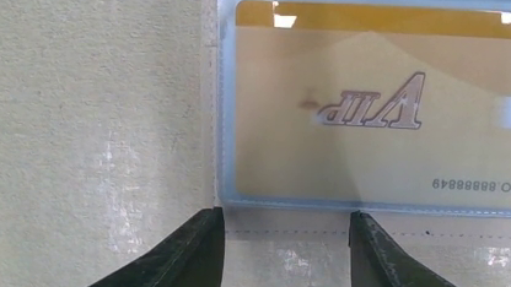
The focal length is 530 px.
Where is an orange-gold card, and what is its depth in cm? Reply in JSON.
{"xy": [393, 103], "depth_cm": 14.6}
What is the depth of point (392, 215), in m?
0.16
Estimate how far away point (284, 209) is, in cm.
15.9
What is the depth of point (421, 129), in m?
0.15
